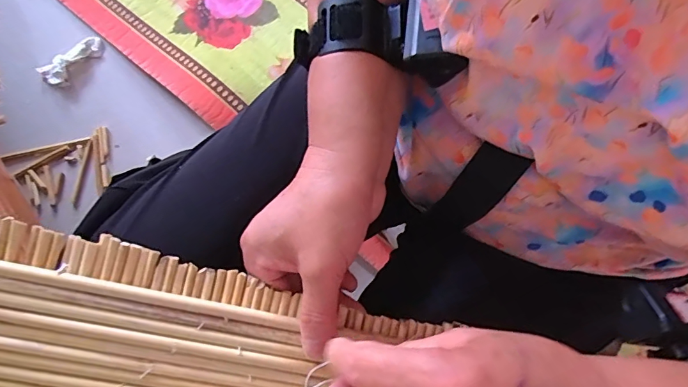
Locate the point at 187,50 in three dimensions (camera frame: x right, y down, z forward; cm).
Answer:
(-25.6, -23.3, 71.5)

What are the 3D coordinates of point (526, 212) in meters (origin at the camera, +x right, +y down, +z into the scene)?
(0.124, 0.013, 0.297)

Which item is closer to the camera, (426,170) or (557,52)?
(557,52)

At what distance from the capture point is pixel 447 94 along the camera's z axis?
10.88 inches

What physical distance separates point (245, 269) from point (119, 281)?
70 millimetres

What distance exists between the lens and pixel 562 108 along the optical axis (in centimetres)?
22.9

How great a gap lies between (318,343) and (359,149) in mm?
112

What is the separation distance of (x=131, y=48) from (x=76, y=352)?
61.6 cm

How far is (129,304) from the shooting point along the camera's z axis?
0.801ft

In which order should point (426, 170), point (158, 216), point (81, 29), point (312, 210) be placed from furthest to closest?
point (81, 29)
point (426, 170)
point (158, 216)
point (312, 210)

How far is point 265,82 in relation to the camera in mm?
712

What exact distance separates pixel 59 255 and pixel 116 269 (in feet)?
0.104

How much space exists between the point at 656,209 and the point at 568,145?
0.190 feet

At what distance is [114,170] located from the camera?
2.219 feet

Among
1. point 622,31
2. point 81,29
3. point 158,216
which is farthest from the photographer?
point 81,29

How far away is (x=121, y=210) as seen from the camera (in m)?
0.300

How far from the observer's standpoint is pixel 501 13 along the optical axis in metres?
0.195

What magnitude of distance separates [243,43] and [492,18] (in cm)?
60.0

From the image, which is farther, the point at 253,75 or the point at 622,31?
the point at 253,75

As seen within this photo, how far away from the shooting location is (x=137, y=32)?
0.728 metres

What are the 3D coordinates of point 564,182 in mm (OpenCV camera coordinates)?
(136, -7, 269)

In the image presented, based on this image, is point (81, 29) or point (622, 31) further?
point (81, 29)

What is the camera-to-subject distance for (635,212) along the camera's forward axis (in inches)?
9.86
